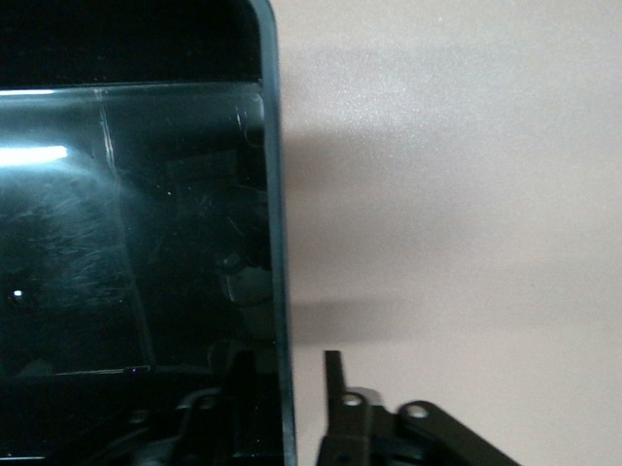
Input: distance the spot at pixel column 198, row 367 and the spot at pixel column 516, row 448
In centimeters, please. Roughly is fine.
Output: 20 cm
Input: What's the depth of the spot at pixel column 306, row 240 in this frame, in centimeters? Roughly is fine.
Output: 20 cm
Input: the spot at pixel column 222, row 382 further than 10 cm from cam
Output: Yes
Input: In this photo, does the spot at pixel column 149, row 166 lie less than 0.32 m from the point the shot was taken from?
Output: Yes
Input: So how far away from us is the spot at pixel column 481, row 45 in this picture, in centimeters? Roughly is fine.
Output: 18 cm
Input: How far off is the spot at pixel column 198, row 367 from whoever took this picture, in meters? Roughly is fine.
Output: 0.21 m
